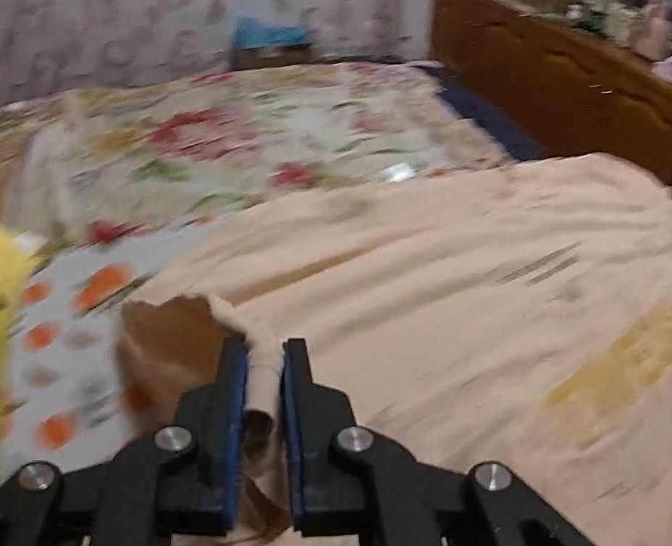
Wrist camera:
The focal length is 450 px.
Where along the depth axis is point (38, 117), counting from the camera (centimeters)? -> 93.7 cm
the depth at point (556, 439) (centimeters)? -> 22.3 cm
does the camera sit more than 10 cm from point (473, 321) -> yes
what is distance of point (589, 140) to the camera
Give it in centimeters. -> 141.0 cm
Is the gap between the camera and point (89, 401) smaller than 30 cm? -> yes
